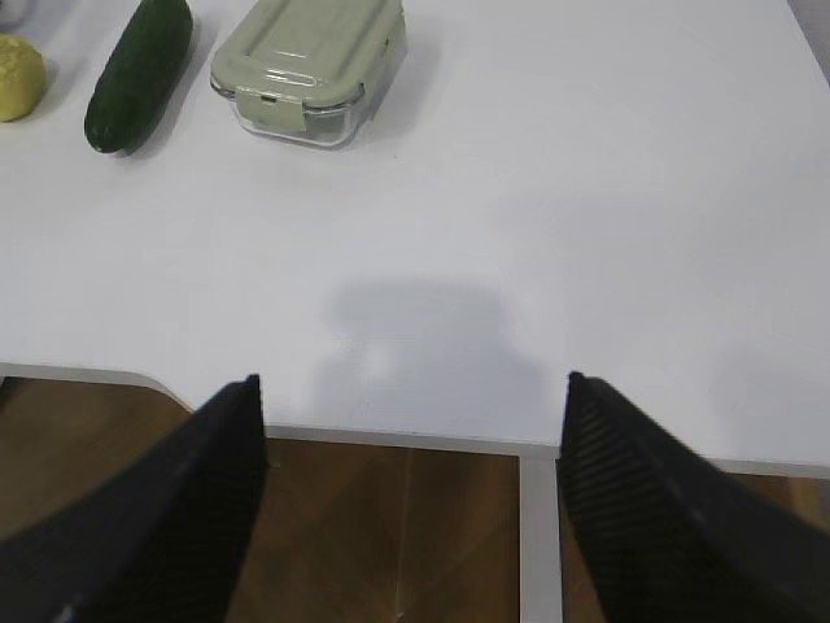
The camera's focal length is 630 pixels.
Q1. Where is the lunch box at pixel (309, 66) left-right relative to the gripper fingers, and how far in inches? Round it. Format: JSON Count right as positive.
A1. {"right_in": -2}

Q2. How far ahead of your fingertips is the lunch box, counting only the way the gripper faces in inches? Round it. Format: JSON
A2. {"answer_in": 13}

